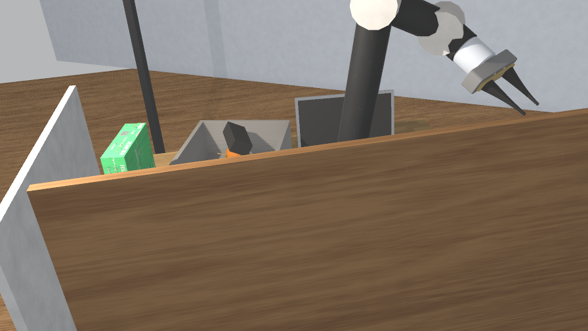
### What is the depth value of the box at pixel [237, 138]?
Its depth is about 1.55 m.

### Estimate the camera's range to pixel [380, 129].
Estimated at 1.68 m.

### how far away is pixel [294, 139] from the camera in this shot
Looks like 1.83 m.

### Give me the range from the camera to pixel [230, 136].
Around 1.58 m.

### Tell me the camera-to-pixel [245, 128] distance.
Estimated at 1.71 m.

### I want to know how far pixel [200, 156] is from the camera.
Maybe 1.70 m.

